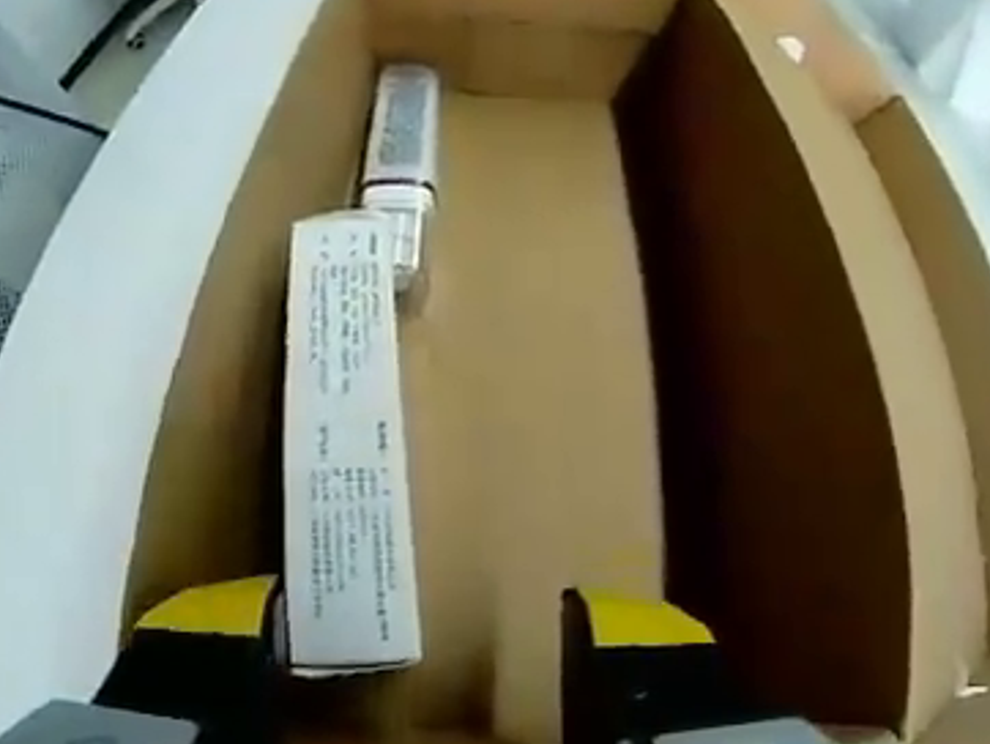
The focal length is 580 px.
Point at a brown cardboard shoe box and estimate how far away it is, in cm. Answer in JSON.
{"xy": [712, 365], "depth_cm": 18.2}
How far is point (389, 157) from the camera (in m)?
0.22
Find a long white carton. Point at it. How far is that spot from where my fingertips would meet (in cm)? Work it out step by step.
Where the fingertips would meet: at (474, 555), depth: about 12.8 cm
Long white carton: at (348, 490), depth: about 11.9 cm
Ahead = object depth - fingertip depth = 11.9 - 12.8 = -0.9 cm
Right of the fingertips: about -2.8 cm
Down from the fingertips: about -1.9 cm
Total distance = sqrt(ahead^2 + right^2 + down^2) = sqrt((-0.9)^2 + (-2.8)^2 + (-1.9)^2) = 3.5 cm
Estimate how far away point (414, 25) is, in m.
0.25
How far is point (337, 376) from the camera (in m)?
0.13
